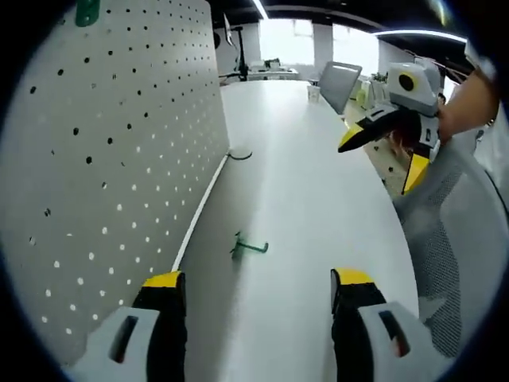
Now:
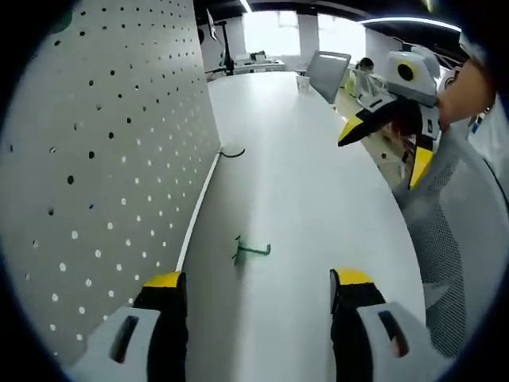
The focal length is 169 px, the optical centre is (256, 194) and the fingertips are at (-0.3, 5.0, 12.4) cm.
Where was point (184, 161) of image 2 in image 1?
[193, 159]
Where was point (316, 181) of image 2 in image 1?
[318, 186]
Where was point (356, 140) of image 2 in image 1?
[356, 147]
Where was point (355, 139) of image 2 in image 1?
[356, 146]
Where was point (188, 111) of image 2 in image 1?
[200, 112]
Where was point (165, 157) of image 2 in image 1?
[174, 156]
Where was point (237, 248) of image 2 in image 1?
[235, 243]
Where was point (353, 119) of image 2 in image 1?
[354, 127]
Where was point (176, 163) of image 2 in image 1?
[185, 161]
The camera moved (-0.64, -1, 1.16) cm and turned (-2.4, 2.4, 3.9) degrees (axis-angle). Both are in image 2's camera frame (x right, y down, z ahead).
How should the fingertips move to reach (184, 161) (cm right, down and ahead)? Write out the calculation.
Match in image 1: (193, 159)
Lens distortion: small
With the camera's turn undone = (193, 159) rotated by (2.4, -2.4, -3.9) degrees = (182, 156)
Parallax in y = 156 − 161 = -5 px, too small to triangulate
Depth ≈ 21.9 cm
Right of the camera ≈ -10.2 cm
Down from the camera ≈ -4.6 cm
From the fingertips = (right, down, depth) − fingertips = (-10.2, -4.6, 21.9) − (-0.3, 5.0, 12.4) = (-9.9, -9.6, 9.5) cm
Is that point where the fingertips would close? no
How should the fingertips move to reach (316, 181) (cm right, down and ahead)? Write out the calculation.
Match in image 1: (318, 186)
Lens distortion: small
With the camera's turn undone = (318, 186) rotated by (2.4, -2.4, -3.9) degrees = (309, 175)
Parallax in x = 309 − 316 = -7 px, too small to triangulate
Depth ≈ 28.4 cm
Right of the camera ≈ 10.5 cm
Down from the camera ≈ -2.2 cm
From the fingertips = (right, down, depth) − fingertips = (10.5, -2.2, 28.4) − (-0.3, 5.0, 12.4) = (10.8, -7.2, 16.0) cm
Is that point where the fingertips would close? no
